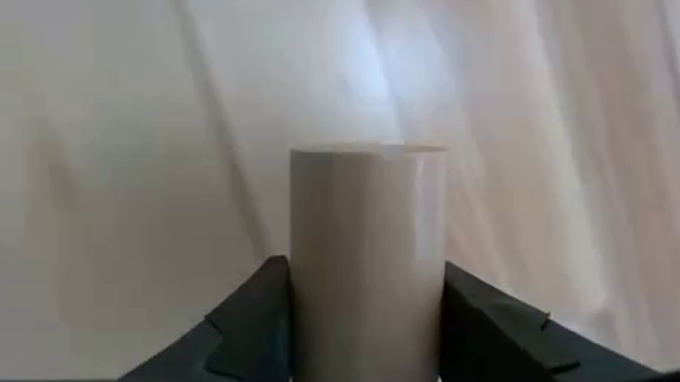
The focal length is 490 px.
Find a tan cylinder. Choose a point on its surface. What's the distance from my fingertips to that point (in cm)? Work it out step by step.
Where the fingertips would meet: at (365, 277), depth ≈ 10.9 cm
Tan cylinder: at (366, 243), depth ≈ 7.9 cm
Forward = object depth − fingertip depth = 7.9 − 10.9 = -3.0 cm
Right of the fingertips ≈ -0.3 cm
Down from the fingertips ≈ -1.0 cm
Distance = √(forward² + right² + down²) = √((-3.0)² + (-0.3)² + (-1.0)²) = 3.2 cm
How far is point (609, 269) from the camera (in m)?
0.137
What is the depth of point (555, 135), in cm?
13.3
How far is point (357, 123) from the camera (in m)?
0.130
